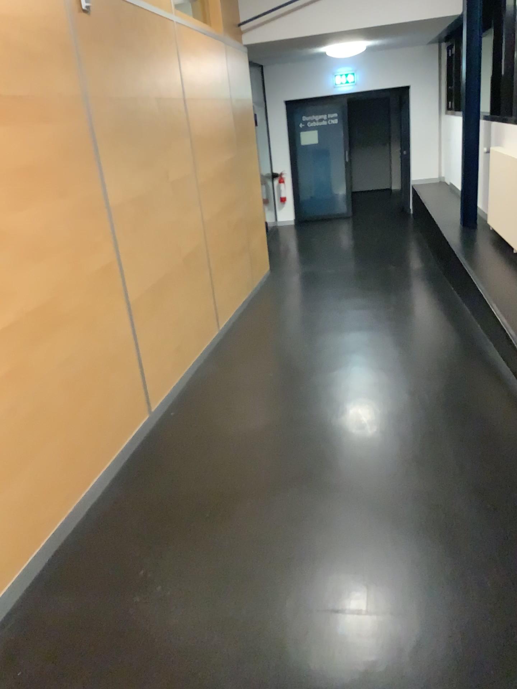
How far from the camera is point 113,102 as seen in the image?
9.52 ft

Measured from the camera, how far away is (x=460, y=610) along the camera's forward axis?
1727mm

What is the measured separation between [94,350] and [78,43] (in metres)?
1.35

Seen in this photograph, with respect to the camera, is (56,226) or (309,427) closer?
(56,226)

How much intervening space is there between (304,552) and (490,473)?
0.91 m

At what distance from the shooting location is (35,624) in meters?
1.84

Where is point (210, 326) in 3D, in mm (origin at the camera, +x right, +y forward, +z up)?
(-376, 4598, 90)

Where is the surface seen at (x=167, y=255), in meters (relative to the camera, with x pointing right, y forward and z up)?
(-0.57, 3.61, 0.51)

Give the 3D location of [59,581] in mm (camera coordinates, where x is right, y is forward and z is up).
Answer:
(-693, 2020, -856)

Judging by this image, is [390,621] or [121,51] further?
[121,51]

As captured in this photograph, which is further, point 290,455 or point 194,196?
point 194,196

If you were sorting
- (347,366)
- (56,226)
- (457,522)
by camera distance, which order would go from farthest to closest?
(347,366), (56,226), (457,522)

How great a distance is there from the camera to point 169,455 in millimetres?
2875

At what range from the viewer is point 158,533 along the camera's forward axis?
2244 millimetres

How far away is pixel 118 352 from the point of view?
285 cm

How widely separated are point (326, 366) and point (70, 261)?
1.99 meters

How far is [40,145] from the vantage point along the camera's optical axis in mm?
2193

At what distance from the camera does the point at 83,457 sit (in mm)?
2463

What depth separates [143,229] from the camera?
127 inches

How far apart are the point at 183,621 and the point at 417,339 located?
2932 mm

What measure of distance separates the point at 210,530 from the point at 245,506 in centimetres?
20

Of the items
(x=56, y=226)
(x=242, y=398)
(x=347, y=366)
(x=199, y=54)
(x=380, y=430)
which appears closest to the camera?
(x=56, y=226)

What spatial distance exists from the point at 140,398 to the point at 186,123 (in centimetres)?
209
